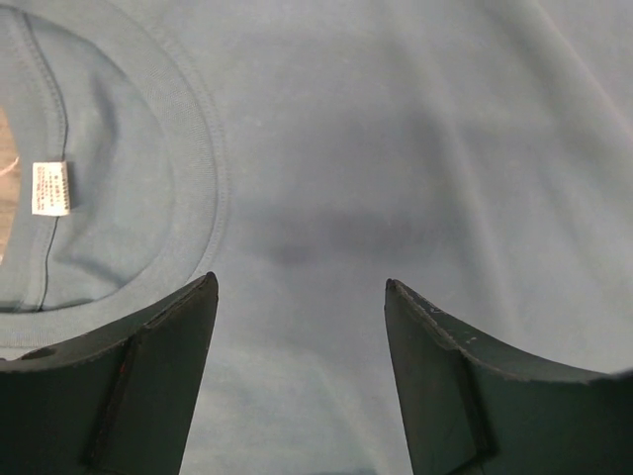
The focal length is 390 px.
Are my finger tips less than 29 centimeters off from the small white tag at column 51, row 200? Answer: yes
